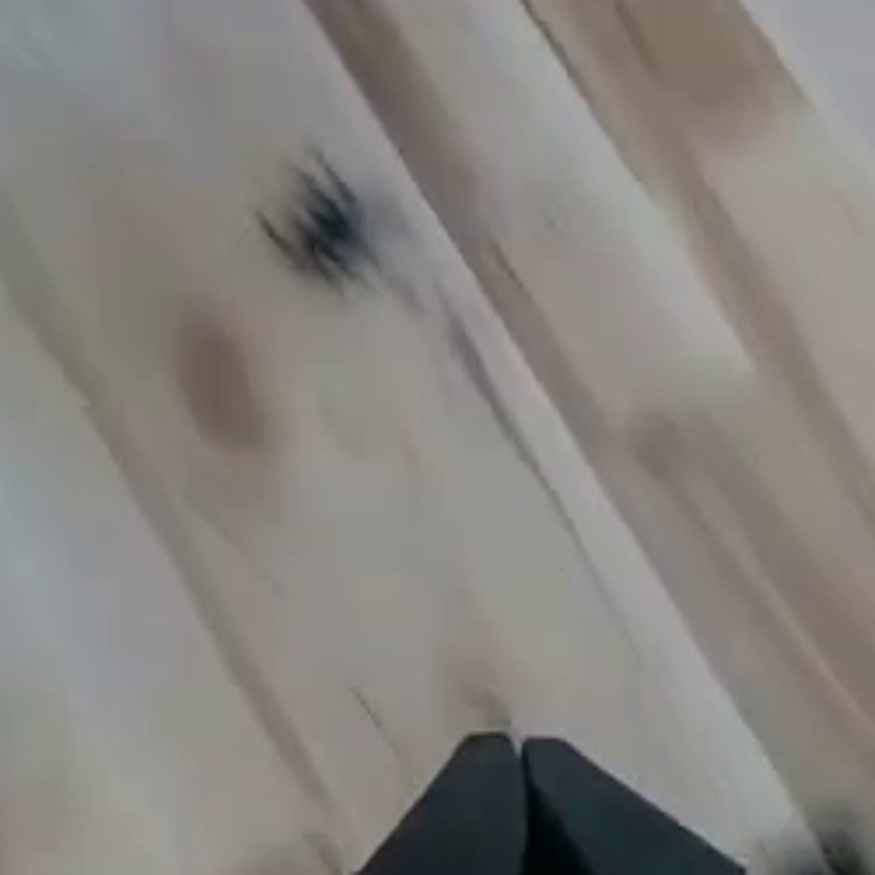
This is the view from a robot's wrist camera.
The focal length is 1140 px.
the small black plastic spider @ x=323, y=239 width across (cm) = 2.7
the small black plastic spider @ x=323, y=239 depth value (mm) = 274
